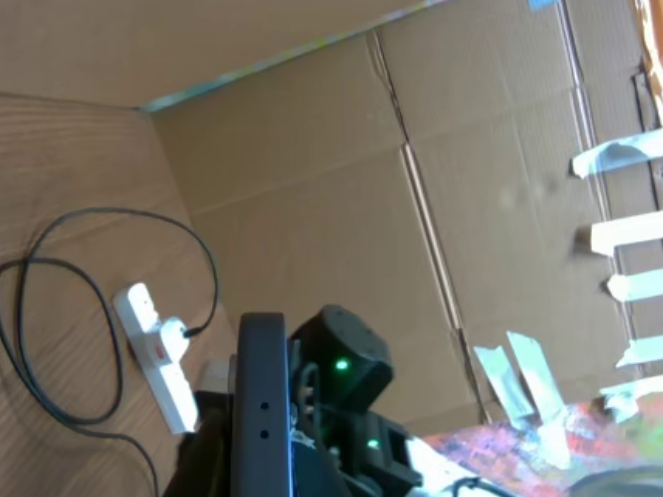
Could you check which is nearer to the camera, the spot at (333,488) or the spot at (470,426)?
The spot at (333,488) is nearer the lens.
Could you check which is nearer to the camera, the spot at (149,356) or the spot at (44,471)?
The spot at (44,471) is nearer the lens.
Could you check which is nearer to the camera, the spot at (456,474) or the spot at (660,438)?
The spot at (456,474) is nearer the lens.
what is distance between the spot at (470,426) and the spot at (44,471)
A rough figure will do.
They're about 892 millimetres apart.
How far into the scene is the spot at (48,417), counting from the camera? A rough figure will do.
About 427 millimetres from the camera.
